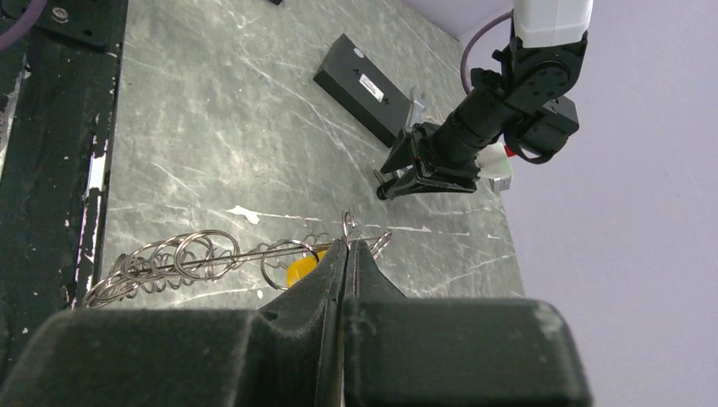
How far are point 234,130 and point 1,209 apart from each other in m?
0.20

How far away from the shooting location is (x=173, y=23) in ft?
1.30

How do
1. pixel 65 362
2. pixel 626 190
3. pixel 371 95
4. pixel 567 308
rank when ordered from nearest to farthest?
pixel 65 362
pixel 371 95
pixel 626 190
pixel 567 308

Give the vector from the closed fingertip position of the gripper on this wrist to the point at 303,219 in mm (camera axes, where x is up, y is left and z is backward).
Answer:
(-2, 67, -280)

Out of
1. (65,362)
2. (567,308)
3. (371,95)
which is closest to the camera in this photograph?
(65,362)

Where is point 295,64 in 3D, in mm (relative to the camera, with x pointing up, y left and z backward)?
(188, 95, -502)

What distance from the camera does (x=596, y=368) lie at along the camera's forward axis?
0.63 meters

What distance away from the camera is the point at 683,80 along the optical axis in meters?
0.59

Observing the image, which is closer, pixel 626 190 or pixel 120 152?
pixel 120 152

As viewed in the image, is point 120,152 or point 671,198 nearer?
point 120,152

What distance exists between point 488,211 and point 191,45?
585 mm

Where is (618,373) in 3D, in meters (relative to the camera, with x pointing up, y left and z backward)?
(-0.286, -0.422, -0.607)

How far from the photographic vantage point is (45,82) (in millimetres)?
298

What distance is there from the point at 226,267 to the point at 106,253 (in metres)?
0.10

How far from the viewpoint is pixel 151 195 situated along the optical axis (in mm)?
328

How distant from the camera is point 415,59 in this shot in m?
0.73

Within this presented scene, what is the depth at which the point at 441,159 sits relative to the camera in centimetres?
46.2

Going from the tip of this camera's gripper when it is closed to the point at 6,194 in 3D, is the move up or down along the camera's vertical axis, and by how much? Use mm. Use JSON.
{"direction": "up", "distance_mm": 24}

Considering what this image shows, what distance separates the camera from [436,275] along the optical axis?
56.1cm

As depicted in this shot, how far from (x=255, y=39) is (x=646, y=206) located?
2.166ft

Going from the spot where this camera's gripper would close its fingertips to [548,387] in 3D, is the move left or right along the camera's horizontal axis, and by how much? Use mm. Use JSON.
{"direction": "right", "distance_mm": 20}

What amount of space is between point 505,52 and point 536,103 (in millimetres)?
65

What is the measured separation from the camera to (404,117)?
1.949ft

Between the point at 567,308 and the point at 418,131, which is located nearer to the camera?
the point at 418,131

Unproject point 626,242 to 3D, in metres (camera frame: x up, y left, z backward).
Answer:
(-0.068, -0.445, -0.620)

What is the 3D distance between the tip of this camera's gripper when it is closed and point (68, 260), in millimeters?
252

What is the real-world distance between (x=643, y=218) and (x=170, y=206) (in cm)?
69.8
